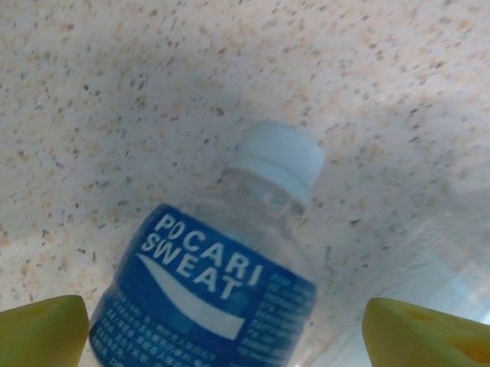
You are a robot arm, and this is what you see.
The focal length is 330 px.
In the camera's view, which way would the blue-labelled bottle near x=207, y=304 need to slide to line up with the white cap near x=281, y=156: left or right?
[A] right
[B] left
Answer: A
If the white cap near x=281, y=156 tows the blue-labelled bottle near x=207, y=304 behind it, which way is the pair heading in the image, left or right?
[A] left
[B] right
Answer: B
